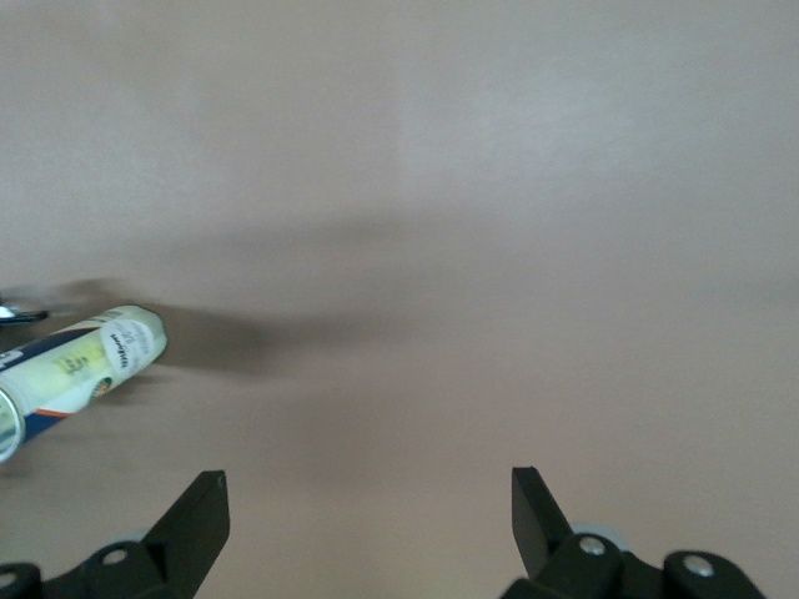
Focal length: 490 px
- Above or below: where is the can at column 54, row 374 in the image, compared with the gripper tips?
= above
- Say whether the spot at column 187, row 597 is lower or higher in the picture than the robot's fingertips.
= lower
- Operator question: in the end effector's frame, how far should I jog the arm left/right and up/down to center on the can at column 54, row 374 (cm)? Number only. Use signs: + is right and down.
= [-27.4, 2.8]
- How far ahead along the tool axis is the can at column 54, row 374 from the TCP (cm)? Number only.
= 23.1
